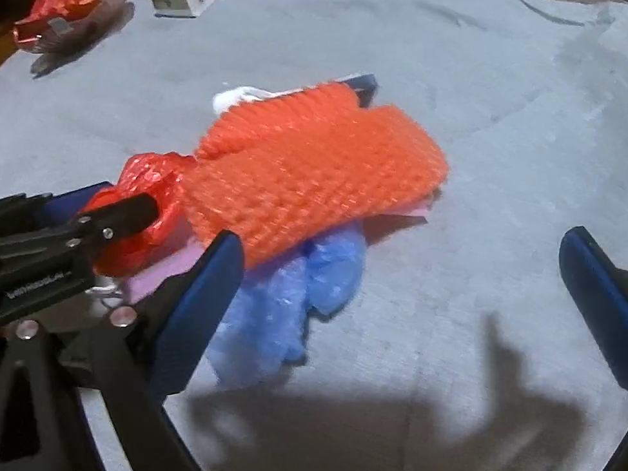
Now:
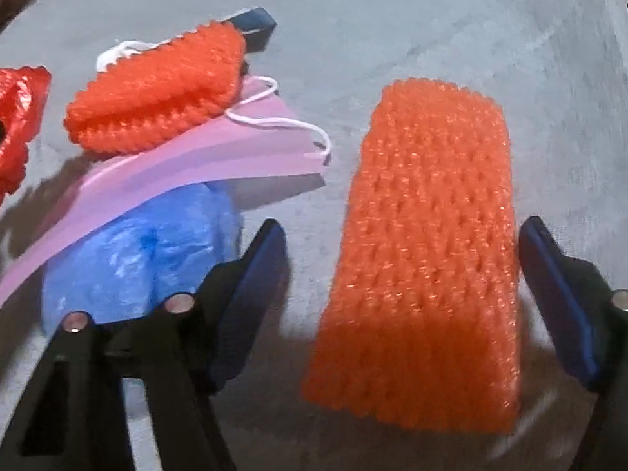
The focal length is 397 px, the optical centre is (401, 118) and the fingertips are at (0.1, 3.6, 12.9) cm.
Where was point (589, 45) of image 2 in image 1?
out of view
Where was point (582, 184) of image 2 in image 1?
[619, 226]
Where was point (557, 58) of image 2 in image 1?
[606, 127]
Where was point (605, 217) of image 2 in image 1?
out of view
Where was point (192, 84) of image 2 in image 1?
[326, 133]
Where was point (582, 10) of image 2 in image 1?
out of view
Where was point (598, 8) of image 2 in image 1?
out of view
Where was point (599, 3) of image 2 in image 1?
out of view
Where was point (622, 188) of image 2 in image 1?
out of view
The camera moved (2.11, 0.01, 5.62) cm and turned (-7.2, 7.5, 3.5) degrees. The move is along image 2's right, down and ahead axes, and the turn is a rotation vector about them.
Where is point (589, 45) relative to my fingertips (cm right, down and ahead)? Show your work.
Same point in image 1: out of view, so can't triangulate
Depth ≈ 20.1 cm
Right of the camera ≈ 10.5 cm
Down from the camera ≈ -4.1 cm
From the fingertips = (right, down, depth) - fingertips = (10.5, -4.1, 20.1) - (0.1, 3.6, 12.9) = (10.4, -7.7, 7.2) cm
If I closed now, would that point be between the fingertips? no
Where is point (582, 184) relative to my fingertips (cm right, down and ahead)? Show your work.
Same point in image 1: (619, 226)
Lens distortion: too large to triangulate
Depth ≈ 15.3 cm
Right of the camera ≈ 7.6 cm
Down from the camera ≈ 2.8 cm
From the fingertips = (right, down, depth) - fingertips = (7.6, 2.8, 15.3) - (0.1, 3.6, 12.9) = (7.5, -0.8, 2.4) cm
If I closed now, would that point be between the fingertips? no
